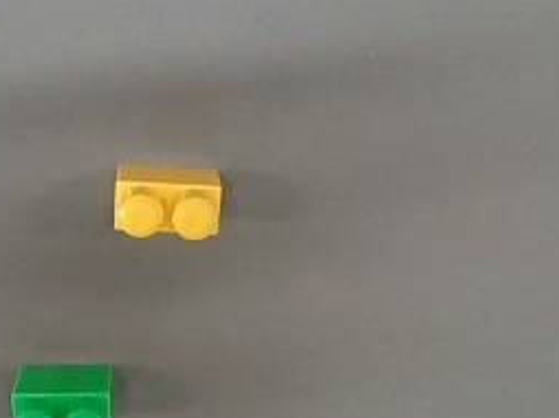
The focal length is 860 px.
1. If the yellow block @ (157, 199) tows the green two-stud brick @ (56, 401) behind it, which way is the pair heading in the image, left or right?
right
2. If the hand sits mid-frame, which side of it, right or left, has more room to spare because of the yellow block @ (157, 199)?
right
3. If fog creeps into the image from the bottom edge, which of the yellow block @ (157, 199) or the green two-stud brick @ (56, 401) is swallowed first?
the green two-stud brick
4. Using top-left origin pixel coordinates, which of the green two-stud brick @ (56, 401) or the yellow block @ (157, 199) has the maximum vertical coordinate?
the green two-stud brick
